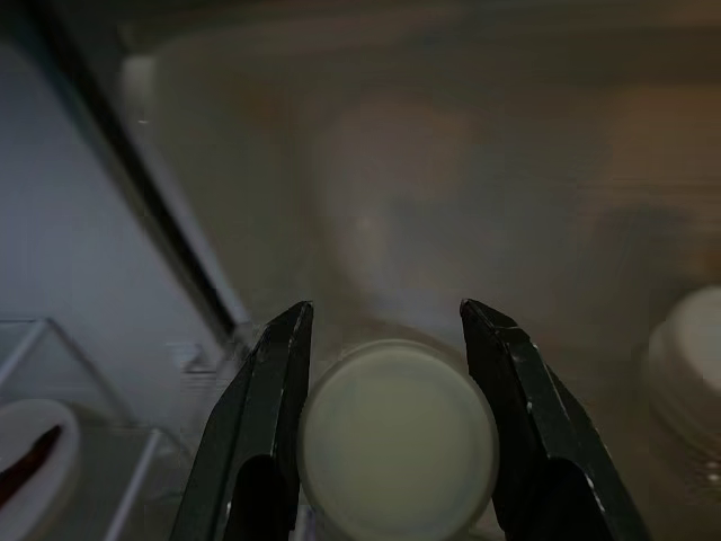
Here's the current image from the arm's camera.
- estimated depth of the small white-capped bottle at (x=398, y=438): 7.5 cm.
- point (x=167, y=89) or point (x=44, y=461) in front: Point (x=167, y=89).
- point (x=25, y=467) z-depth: 45.5 cm.
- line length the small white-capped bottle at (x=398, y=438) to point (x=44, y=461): 53.0 cm.
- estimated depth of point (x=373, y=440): 7.5 cm.
